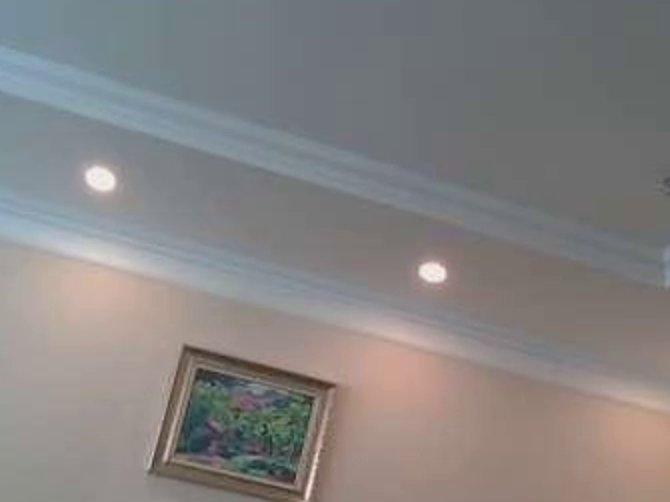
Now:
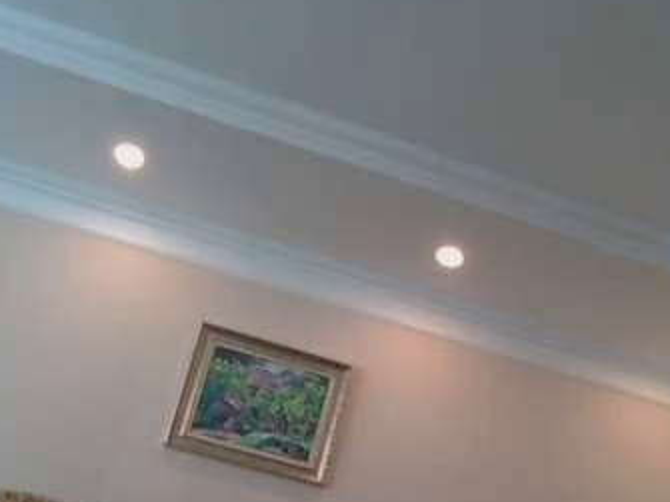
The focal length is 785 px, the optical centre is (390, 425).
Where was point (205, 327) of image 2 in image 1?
[185, 349]
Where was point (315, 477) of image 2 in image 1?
[301, 498]
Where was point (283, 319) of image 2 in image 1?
[265, 337]
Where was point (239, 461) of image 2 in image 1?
[224, 485]
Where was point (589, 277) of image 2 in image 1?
[575, 291]
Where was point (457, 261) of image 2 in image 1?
[440, 276]
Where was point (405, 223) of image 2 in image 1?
[386, 241]
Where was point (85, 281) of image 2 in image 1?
[61, 305]
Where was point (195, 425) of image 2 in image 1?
[178, 450]
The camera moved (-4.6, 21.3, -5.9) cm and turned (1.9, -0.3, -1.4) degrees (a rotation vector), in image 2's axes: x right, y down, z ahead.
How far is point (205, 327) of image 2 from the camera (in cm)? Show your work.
In image 1: (185, 349)
Lens distortion: small
Corrected for the turn = (185, 349) rotated by (-1.9, 0.3, 1.4) degrees = (192, 370)
Disparity in y = 370 - 327 = 43 px
Pixels from centre = 370 - 425 = -55 px
Depth = (focal length * move down - pixels from centre * move ahead) / disparity = (785 * 21.3 - (-55) * (-5.9)) / 43 = (16720.5 - 324.5) / 43 = 16396 / 43 = 381.3 cm
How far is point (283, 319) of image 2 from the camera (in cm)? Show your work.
In image 1: (265, 337)
Lens distortion: small
Corrected for the turn = (265, 337) rotated by (-1.9, 0.3, 1.4) degrees = (271, 360)
Disparity in y = 360 - 319 = 41 px
Pixels from centre = 360 - 425 = -65 px
Depth = (focal length * move down - pixels from centre * move ahead) / disparity = (785 * 21.3 - (-65) * (-5.9)) / 41 = (16720.5 - 383.5) / 41 = 16337 / 41 = 398.5 cm
